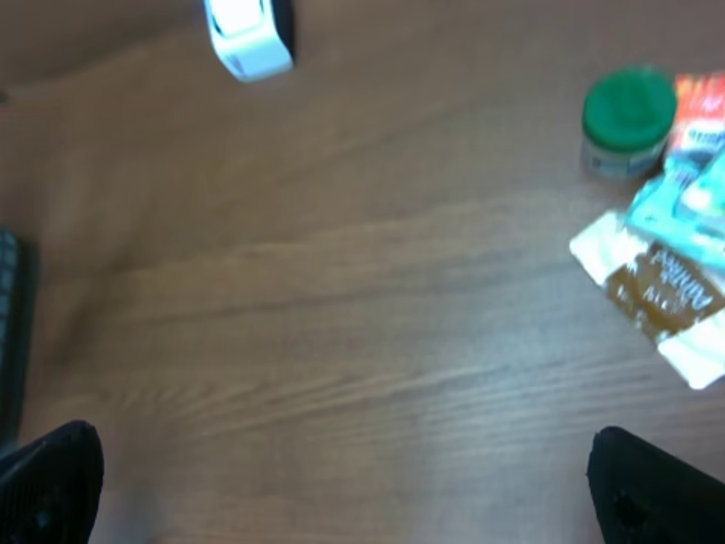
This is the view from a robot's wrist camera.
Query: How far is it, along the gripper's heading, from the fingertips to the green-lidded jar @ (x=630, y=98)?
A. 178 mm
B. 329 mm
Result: B. 329 mm
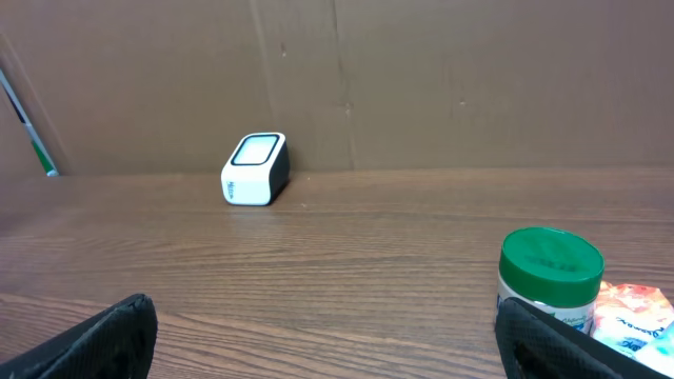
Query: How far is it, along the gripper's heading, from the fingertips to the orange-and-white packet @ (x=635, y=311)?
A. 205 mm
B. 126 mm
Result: B. 126 mm
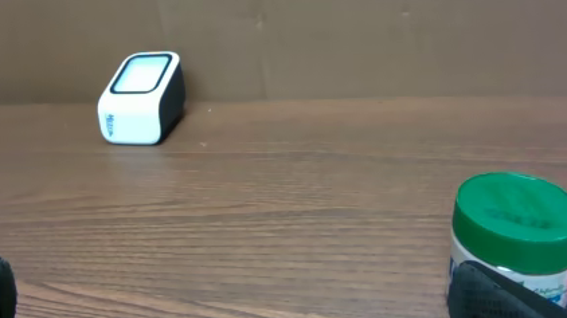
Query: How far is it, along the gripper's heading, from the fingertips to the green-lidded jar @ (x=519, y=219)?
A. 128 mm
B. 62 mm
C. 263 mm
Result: A. 128 mm
